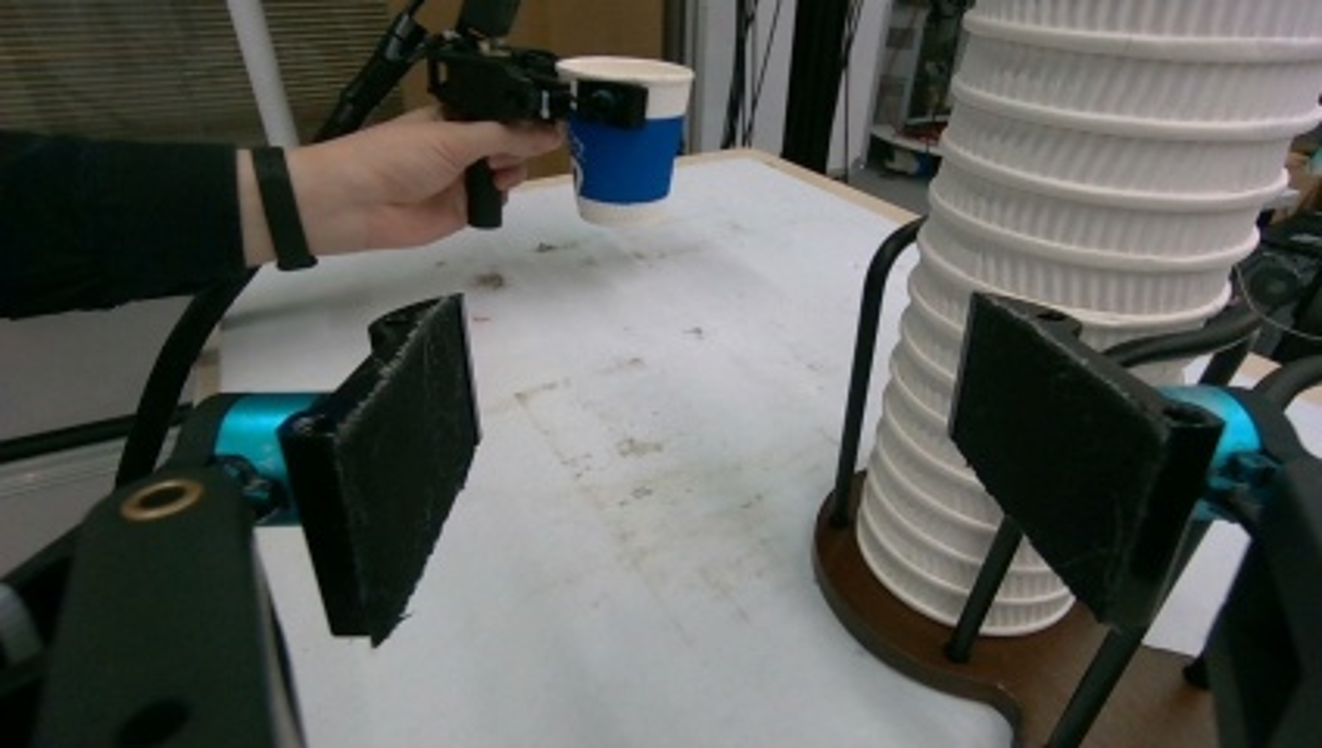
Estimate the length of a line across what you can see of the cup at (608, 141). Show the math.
Real span ≈ 6.5 cm
Endpoints: (569, 141), (678, 141)
Apparent span = 678 − 569 = 109 px
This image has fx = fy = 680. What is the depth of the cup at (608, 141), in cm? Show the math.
Depth = focal length × real span ÷ apparent span = 680 × 6.5 ÷ 109 = 40.6 cm
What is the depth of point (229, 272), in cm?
35.8
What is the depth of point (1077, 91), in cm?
14.7
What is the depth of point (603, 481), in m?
0.30
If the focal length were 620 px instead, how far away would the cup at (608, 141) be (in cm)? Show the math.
Depth = focal length × real span ÷ apparent span = 620 × 6.5 ÷ 109 = 37.0 cm
